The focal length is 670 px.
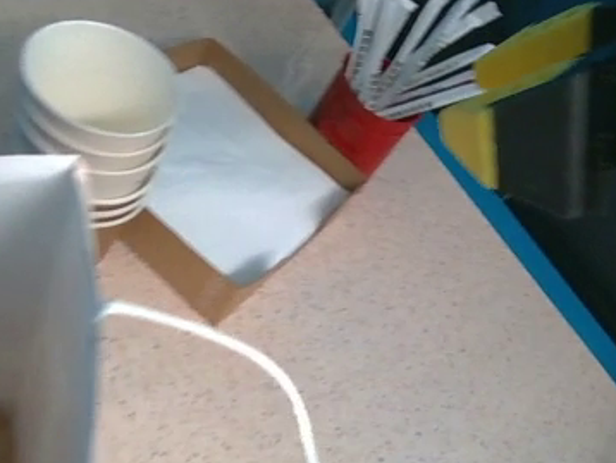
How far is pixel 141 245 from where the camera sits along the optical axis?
1.764 feet

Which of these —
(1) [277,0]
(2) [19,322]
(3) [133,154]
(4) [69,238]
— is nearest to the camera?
(4) [69,238]

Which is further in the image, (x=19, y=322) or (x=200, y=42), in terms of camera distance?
(x=200, y=42)

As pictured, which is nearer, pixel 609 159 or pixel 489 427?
pixel 609 159

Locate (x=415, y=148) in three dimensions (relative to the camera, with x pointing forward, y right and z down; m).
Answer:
(0.823, 0.132, -0.100)

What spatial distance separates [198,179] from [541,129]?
1.261ft

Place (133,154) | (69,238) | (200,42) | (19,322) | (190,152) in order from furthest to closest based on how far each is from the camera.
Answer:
(200,42), (190,152), (133,154), (19,322), (69,238)

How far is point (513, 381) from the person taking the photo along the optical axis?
2.165 ft

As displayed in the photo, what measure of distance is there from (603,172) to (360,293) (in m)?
0.398

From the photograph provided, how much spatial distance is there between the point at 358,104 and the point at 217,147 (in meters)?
0.135

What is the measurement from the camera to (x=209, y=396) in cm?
50.5

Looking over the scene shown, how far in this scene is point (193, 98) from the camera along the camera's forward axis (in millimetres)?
655

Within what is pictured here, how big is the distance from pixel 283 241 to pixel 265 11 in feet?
1.233

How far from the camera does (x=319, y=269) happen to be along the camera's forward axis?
0.633 metres

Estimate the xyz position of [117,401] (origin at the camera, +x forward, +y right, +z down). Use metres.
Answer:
(0.471, -0.133, 0.120)

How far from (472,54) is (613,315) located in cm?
37.1

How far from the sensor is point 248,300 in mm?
575

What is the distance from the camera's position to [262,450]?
0.496 metres

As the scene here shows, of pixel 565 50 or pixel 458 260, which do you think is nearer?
pixel 565 50

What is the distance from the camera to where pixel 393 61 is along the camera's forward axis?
683mm

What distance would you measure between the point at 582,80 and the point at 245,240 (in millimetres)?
379

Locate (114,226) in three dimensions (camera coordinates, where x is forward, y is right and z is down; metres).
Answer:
(0.461, -0.129, -0.003)

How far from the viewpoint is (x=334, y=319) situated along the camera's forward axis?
1.985 feet
